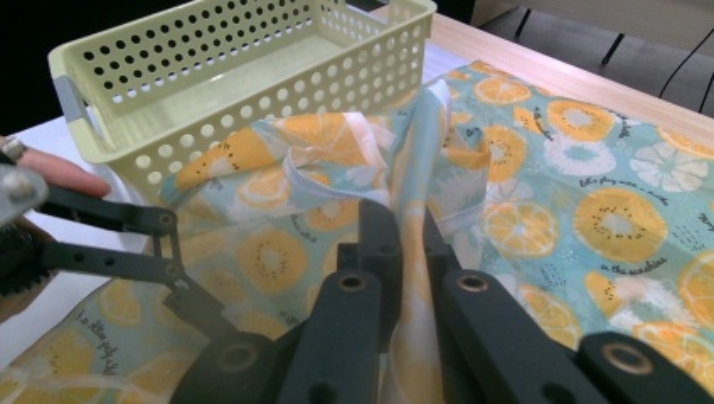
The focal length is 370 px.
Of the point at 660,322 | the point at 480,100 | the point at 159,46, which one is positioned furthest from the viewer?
the point at 159,46

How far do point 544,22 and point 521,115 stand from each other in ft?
6.287

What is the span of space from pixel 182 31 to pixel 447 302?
0.418 meters

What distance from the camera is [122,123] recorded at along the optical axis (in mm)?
377

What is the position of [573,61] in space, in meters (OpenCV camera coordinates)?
(0.942, -0.609, 1.578)

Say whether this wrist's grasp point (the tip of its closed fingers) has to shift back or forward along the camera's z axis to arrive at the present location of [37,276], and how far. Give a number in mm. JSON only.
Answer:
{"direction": "forward", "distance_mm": 23}

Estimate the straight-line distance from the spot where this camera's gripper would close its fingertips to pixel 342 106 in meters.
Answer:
0.215

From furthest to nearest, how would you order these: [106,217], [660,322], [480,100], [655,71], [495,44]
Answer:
[655,71], [495,44], [480,100], [660,322], [106,217]

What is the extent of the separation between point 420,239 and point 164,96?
16.01 inches

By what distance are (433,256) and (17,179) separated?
0.473ft

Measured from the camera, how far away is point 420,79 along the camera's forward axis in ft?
1.145

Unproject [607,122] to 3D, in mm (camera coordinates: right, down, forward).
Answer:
(189, -60, 274)

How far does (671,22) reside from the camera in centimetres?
109.7

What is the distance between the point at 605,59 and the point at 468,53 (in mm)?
1486

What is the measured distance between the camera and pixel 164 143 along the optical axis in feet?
0.755

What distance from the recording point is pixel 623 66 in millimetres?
1505

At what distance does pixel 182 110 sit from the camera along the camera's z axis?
0.389m

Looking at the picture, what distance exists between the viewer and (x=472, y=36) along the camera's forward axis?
472 millimetres

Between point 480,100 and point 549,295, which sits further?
point 480,100

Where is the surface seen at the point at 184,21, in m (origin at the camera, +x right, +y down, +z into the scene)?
(-0.178, -0.186, 0.375)

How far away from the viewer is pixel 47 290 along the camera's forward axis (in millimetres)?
260

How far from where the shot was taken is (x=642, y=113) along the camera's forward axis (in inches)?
13.45

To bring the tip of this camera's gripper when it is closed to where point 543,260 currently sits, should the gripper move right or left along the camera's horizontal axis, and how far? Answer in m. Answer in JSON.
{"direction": "right", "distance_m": 0.108}

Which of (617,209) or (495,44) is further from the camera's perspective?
(495,44)

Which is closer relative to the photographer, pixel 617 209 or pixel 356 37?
pixel 617 209

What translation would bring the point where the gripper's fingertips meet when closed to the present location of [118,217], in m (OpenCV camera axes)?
(-0.109, 0.000, 0.041)

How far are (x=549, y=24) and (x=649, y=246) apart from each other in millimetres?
1982
